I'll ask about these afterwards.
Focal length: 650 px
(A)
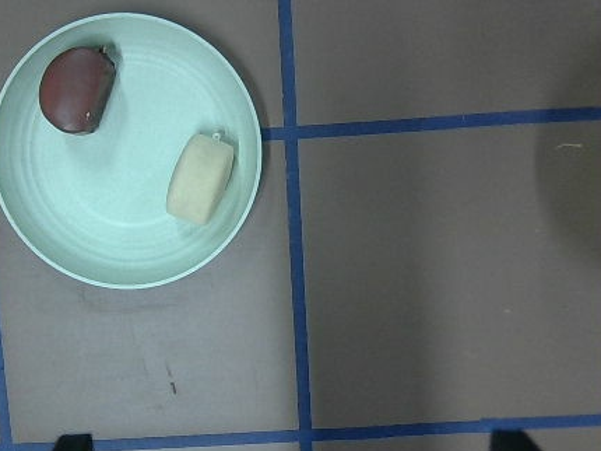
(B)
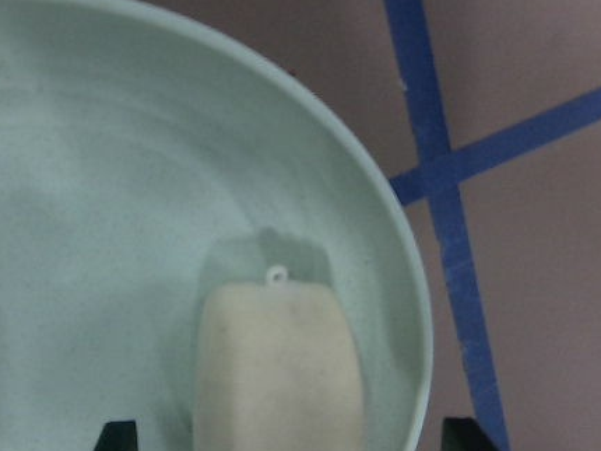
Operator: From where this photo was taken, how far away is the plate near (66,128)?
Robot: about 0.147 m
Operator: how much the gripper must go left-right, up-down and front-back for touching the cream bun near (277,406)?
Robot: 0.003 m to the left / 0.016 m up / 0.012 m back
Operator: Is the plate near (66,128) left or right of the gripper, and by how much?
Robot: 0.051 m to the left
